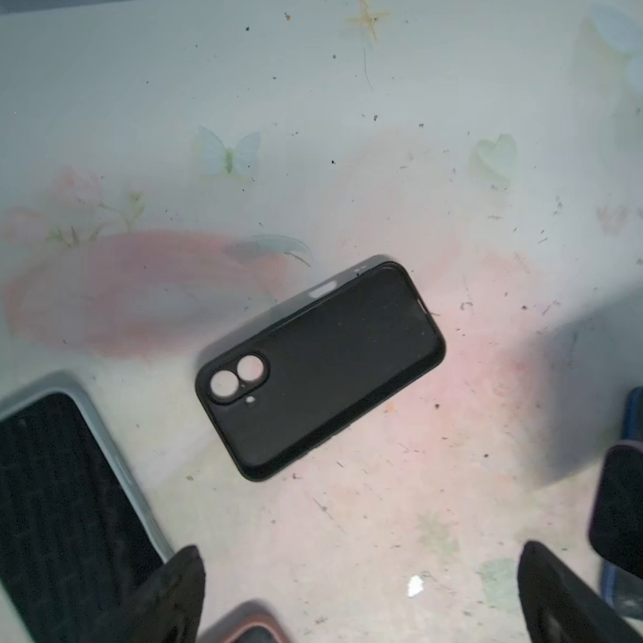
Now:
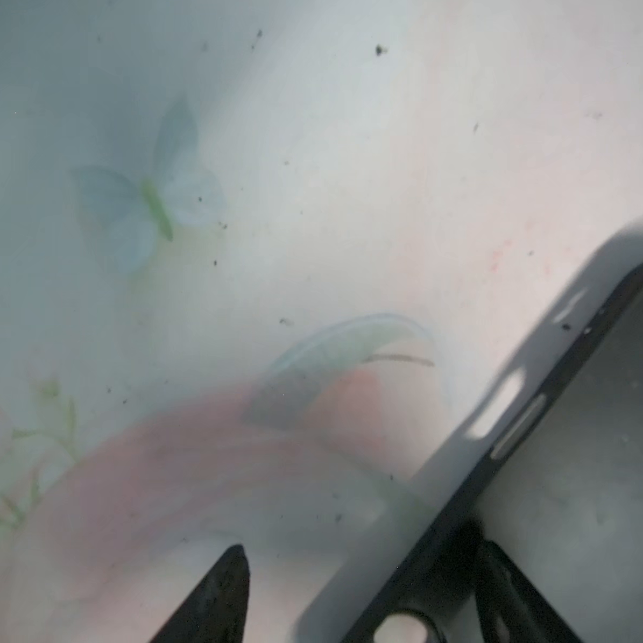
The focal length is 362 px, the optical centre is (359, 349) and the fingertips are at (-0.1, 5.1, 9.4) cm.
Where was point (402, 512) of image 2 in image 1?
[273, 313]
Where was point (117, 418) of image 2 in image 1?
[163, 223]
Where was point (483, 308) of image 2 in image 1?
[333, 255]
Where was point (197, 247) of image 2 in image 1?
[238, 181]
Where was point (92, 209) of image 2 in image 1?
[200, 144]
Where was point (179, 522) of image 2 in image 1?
[169, 280]
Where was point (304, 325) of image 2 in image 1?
[268, 229]
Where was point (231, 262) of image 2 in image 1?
[250, 193]
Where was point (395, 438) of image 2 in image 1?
[284, 285]
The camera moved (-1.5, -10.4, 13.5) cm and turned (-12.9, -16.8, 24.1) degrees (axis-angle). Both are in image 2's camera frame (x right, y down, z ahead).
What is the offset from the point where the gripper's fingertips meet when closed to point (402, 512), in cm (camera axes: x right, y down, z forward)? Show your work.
Same point in image 1: (273, 313)
Lens distortion: small
Without the rotation = (273, 313) rotated by (12.9, 16.8, -24.1) degrees = (352, 249)
Shift in y = 249 − 512 = -263 px
Pixels from centre = 249 − 349 = -100 px
Depth = (focal length × move down − pixels from centre × move ahead) / shift = (362 × (-10.4) − (-100) × 13.5) / (-263) = (-3764.8 − (-1350)) / (-263) = -2414.8 / (-263) = 9.2 cm
Right of the camera ≈ 1.1 cm
Down from the camera ≈ 3.8 cm
Offset = (right, down, depth) − fingertips = (1.1, 3.8, 9.2) − (-0.1, 5.1, 9.4) = (1.2, -1.3, -0.2) cm
Between the fingers? maybe
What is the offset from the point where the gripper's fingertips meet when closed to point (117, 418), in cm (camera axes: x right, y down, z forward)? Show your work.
Same point in image 1: (163, 223)
Lens distortion: small, but non-square pixels can throw off triangulation
Depth by eye ≈ 10.9 cm
Right of the camera ≈ -7.3 cm
Down from the camera ≈ 1.9 cm
Offset = (right, down, depth) − fingertips = (-7.3, 1.9, 10.9) − (-0.1, 5.1, 9.4) = (-7.2, -3.2, 1.5) cm
Between the fingers? no
